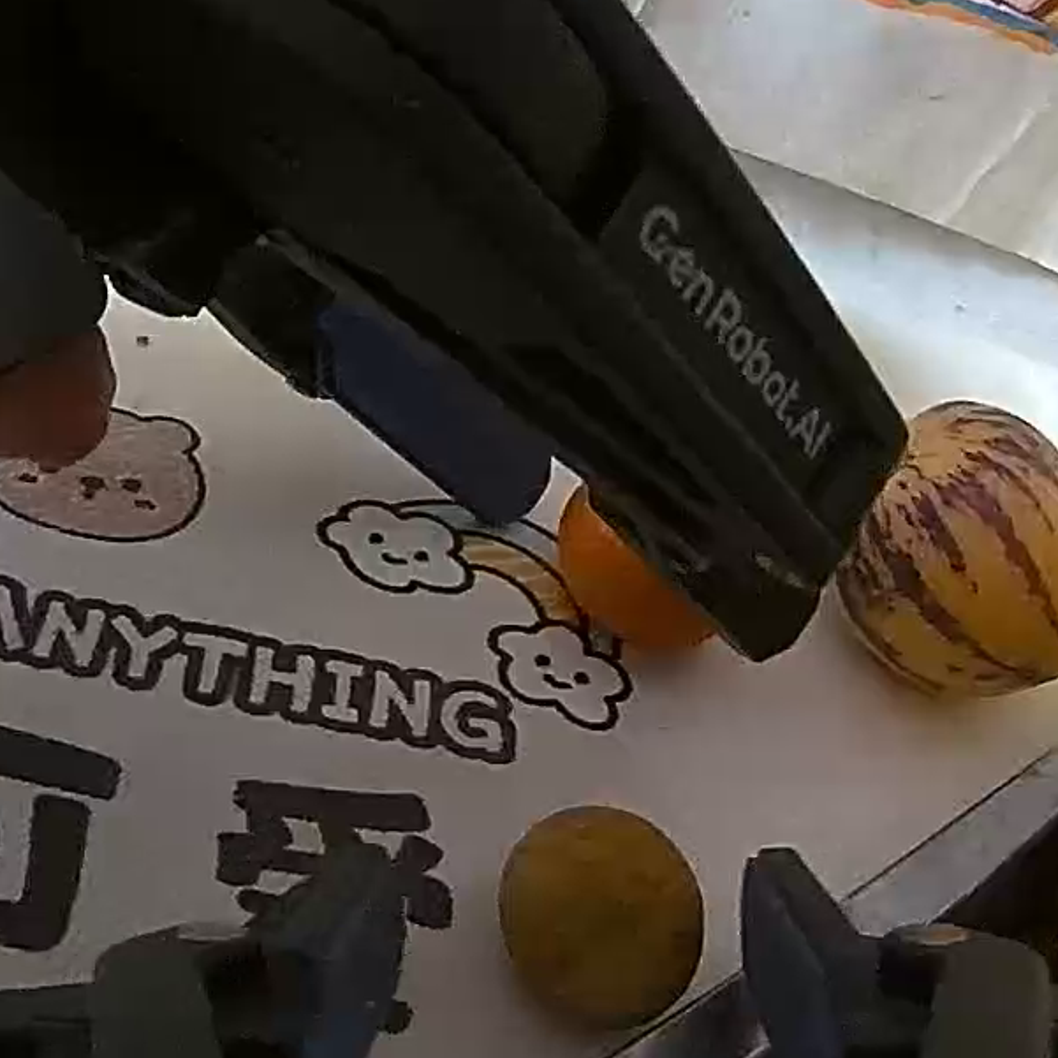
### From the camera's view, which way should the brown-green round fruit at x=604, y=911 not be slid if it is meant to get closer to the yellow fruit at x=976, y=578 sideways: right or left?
Left.

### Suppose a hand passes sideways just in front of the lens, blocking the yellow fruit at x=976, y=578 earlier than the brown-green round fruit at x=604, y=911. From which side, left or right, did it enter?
Right.

